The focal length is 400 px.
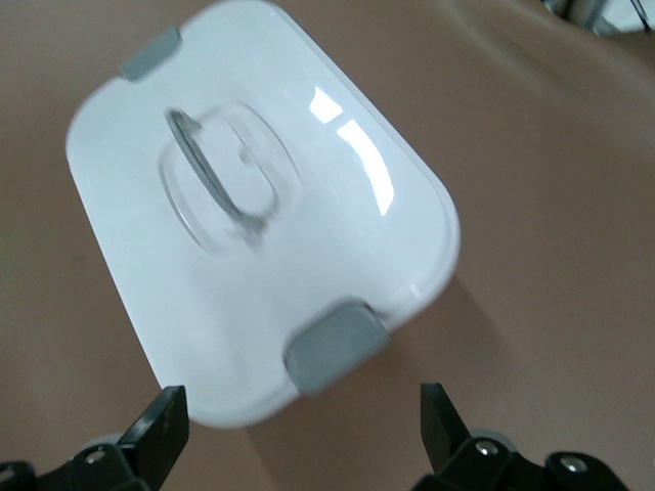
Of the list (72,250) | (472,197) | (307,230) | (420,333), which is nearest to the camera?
(307,230)

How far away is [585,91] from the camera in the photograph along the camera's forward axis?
0.414 metres

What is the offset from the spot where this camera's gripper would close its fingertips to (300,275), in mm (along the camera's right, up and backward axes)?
(-9, 40, -107)

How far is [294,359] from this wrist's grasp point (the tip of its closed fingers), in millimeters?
89

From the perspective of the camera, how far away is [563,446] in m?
0.329

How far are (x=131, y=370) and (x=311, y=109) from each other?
354 millimetres

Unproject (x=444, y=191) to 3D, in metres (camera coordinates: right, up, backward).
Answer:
(0.077, 0.037, -0.265)

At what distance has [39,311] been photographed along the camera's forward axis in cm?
50.4

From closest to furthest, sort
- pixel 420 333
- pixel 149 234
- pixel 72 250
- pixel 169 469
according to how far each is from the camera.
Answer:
pixel 169 469, pixel 149 234, pixel 420 333, pixel 72 250

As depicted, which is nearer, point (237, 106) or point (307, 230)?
point (307, 230)

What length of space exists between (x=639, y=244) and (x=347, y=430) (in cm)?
32.0

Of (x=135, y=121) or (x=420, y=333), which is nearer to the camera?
(x=135, y=121)

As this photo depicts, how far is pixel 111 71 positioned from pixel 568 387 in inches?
28.57

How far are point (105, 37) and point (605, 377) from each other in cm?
80.9

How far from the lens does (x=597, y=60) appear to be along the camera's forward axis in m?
0.420

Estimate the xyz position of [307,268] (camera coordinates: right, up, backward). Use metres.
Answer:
(-0.015, -0.015, -0.271)

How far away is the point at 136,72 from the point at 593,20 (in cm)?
46.2

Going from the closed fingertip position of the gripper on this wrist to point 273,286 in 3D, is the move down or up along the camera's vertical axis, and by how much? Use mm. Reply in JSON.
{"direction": "up", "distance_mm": 32}

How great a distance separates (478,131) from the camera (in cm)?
43.0

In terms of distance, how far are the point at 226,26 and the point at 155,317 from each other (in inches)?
10.17

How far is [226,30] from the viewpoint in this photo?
1.142ft

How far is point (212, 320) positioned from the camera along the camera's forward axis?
0.277 metres

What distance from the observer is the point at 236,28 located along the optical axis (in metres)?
0.346

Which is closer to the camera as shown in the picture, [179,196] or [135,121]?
[179,196]

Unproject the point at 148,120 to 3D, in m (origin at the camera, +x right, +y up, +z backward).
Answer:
(-0.155, 0.109, -0.338)

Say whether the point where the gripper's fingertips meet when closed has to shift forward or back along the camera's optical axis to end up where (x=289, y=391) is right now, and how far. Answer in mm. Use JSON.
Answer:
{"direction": "forward", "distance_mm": 88}

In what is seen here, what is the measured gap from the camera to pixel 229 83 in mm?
329
